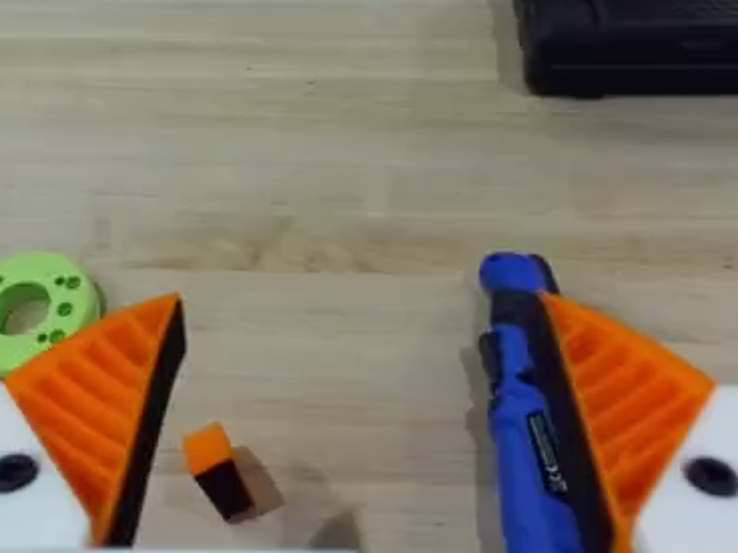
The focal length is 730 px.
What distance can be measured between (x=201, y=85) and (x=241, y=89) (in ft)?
0.106

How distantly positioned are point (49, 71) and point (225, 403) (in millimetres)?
334

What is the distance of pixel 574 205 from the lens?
1.654 ft

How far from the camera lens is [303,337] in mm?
453

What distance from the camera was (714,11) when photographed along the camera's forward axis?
1.692ft

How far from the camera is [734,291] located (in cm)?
46.7

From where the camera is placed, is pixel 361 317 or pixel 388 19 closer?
pixel 361 317

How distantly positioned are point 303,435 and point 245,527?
0.194 ft

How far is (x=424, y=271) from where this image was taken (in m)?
0.478

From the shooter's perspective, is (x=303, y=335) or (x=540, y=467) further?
(x=303, y=335)

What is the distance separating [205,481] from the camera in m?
0.334

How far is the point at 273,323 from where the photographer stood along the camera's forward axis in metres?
0.459

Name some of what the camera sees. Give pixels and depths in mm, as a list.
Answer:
- black case [676, 9]: 517 mm
- blue screwdriver [526, 441]: 376 mm

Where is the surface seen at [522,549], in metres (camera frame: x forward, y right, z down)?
(0.351, 0.072, 0.130)

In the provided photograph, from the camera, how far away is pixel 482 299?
466 mm

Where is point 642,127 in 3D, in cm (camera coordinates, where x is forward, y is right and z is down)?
(53.9, 19.9, -10.9)

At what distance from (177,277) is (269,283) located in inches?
2.41

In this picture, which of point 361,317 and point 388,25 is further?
point 388,25
